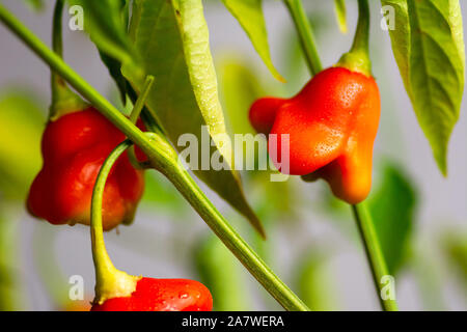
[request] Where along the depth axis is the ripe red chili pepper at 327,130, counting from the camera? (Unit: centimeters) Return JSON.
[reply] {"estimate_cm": 32.4}
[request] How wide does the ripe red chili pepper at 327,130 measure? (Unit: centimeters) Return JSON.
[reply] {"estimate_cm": 4.2}
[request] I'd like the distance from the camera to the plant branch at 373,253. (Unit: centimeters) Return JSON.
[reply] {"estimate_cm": 34.6}
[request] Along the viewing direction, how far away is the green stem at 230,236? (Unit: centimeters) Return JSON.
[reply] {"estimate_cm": 28.4}
